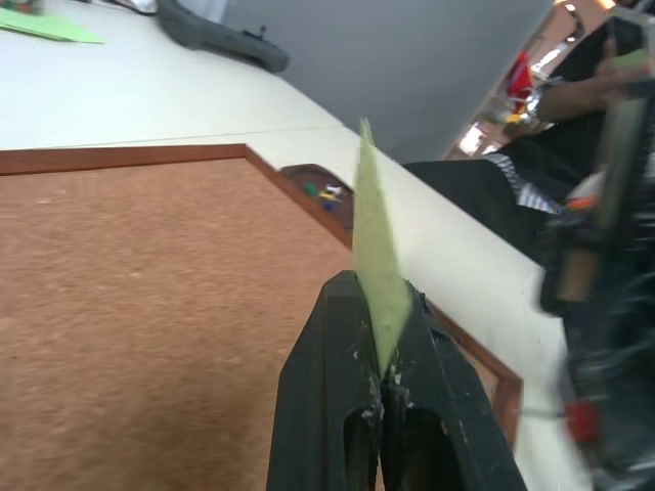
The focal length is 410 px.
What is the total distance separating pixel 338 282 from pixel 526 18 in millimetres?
1024

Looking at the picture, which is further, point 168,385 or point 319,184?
point 319,184

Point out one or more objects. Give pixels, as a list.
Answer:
- green note (374, 234)

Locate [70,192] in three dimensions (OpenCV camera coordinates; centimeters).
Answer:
(-13.2, -2.9, 20.5)

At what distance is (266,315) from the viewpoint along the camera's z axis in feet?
0.68

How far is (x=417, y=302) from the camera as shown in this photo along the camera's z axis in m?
0.07

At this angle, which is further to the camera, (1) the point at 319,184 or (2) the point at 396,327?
(1) the point at 319,184

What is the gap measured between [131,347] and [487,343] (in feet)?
0.89

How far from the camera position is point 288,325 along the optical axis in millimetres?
211

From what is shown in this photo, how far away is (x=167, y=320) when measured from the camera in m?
0.17

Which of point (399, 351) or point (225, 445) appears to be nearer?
point (399, 351)

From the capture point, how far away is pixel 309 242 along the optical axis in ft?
0.94

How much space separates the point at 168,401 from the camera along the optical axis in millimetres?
148

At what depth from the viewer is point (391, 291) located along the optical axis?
7.2 cm

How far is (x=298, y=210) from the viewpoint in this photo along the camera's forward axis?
0.32m

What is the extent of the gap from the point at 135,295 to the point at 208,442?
0.238 ft

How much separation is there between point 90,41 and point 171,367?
386mm

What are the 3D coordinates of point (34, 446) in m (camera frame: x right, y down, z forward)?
(-0.086, 0.059, 0.118)
